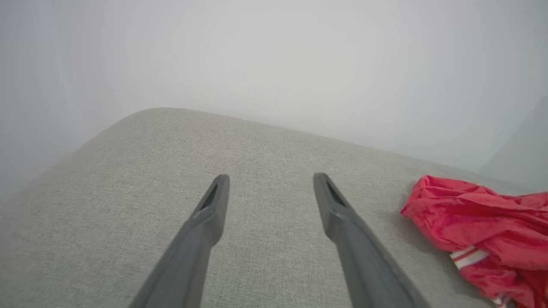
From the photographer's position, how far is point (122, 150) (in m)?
0.297

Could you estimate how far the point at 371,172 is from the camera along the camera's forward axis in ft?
1.064

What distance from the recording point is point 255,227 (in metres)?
0.220

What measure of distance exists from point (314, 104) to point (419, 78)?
273 mm

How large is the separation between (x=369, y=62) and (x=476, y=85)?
313mm

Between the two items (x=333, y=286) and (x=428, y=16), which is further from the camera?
(x=428, y=16)

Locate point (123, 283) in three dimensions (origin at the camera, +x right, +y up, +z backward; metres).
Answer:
(-0.124, -0.112, -0.166)

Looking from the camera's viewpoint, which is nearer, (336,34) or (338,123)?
(336,34)

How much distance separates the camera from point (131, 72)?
1.791ft

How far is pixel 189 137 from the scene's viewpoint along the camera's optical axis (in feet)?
1.116

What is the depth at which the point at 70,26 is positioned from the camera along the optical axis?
494mm

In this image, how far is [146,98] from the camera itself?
583 millimetres

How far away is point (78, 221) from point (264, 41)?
46.4 cm

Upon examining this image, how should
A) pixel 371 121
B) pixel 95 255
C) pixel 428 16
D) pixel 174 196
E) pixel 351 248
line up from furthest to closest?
pixel 371 121 → pixel 428 16 → pixel 174 196 → pixel 95 255 → pixel 351 248

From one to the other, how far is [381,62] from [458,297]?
48.3 centimetres

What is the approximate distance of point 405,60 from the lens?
50.3 cm

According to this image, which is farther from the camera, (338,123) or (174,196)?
(338,123)

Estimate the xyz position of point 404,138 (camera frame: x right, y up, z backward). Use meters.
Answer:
(0.394, 0.029, -0.620)

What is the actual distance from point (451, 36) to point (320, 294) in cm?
62.0

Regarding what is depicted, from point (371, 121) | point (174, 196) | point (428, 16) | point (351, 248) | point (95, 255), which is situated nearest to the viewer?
point (351, 248)

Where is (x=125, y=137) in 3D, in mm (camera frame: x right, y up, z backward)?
(-234, 17, -326)

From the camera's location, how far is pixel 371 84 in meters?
0.534

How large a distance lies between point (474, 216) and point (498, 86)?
578 mm
